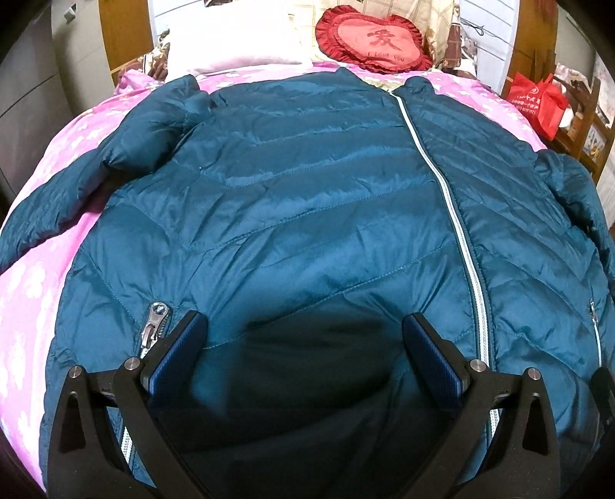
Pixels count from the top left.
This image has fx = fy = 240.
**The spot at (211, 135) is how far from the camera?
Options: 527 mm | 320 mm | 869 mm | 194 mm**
194 mm

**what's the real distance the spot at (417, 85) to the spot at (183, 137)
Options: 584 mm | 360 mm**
360 mm

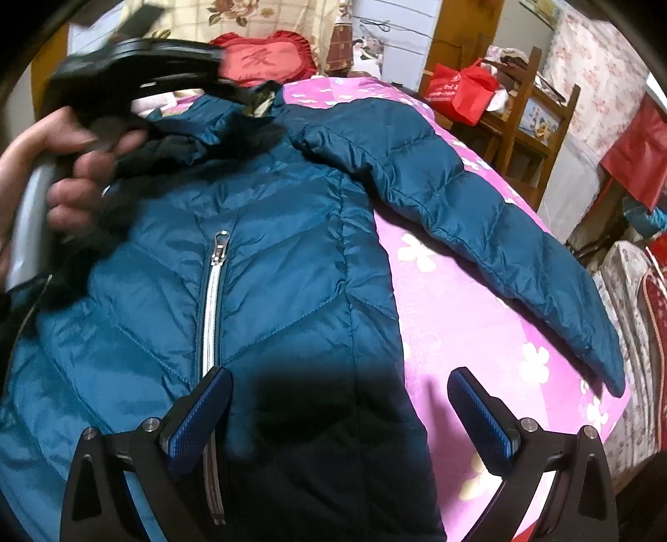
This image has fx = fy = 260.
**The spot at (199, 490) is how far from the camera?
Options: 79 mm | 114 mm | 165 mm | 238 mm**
79 mm

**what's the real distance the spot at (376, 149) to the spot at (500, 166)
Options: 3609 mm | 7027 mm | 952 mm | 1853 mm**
952 mm

